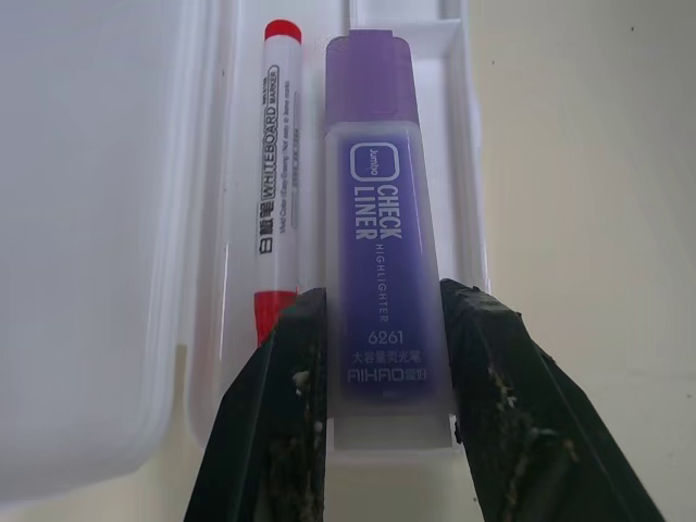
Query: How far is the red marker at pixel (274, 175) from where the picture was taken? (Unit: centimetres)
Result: 13.7 centimetres.
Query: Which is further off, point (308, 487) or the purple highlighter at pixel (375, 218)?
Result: The purple highlighter at pixel (375, 218).
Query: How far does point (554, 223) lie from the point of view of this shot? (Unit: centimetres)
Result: 13.6 centimetres.
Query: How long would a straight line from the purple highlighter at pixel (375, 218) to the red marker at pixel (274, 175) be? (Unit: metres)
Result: 0.058 metres.
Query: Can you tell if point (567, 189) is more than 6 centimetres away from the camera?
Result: Yes.
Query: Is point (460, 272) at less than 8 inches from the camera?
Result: Yes.
